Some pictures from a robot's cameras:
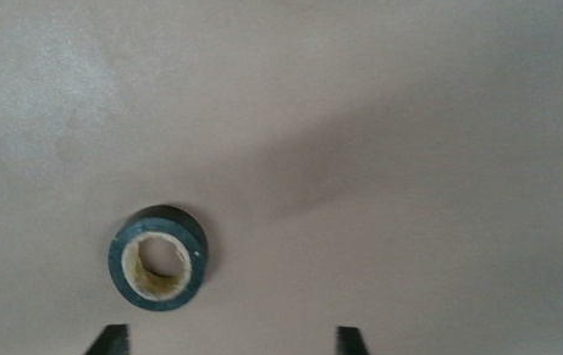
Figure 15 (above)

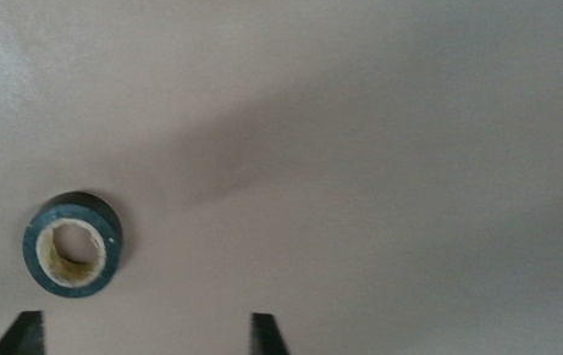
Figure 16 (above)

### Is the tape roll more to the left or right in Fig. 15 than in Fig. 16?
right

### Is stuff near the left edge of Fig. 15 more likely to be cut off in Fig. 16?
yes

